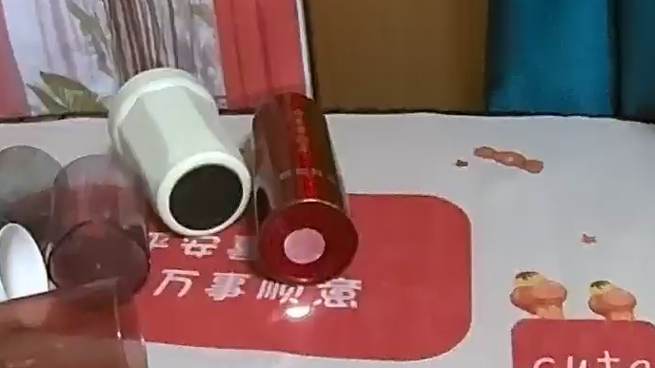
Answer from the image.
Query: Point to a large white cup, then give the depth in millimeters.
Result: (182, 158), 459 millimeters
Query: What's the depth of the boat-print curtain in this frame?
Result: Not in frame.
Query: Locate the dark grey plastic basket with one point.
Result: Can't see any dark grey plastic basket.
